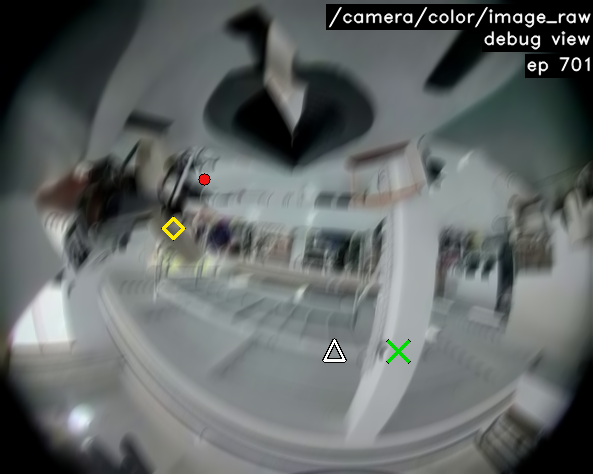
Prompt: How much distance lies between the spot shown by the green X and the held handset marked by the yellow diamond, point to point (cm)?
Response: 98.0

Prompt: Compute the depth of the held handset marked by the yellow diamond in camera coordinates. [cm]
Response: 15.8

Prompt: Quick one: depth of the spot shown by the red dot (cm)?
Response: 129.9

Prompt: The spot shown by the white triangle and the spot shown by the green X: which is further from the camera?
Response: spot shown by the white triangle

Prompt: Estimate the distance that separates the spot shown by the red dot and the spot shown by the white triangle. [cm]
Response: 190.6

